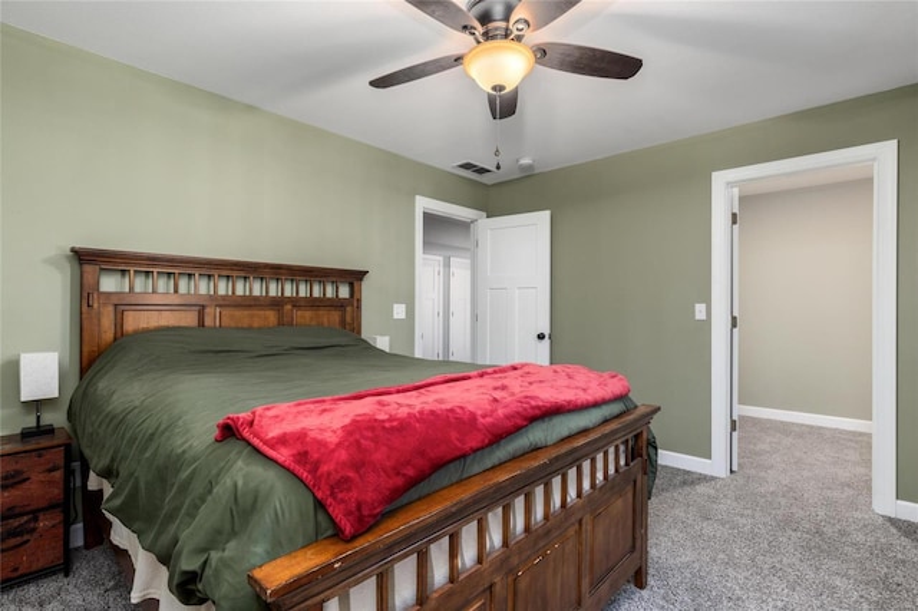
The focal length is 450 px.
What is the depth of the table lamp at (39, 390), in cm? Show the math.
Endpoints: (39, 352), (39, 436)
True span ~ 37.3 cm
Span in pixels = 436 - 352 = 84 px
Depth = focal length * true span / span in pixels = 450 * 37.3 / 84 = 199.8 cm
